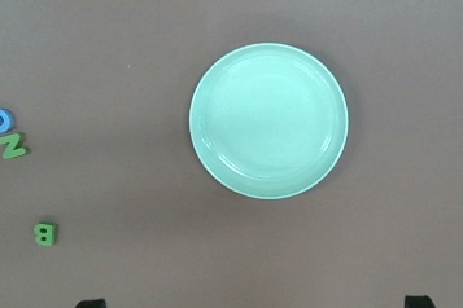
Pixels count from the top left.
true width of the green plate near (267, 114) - 8 in
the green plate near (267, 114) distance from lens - 25 in
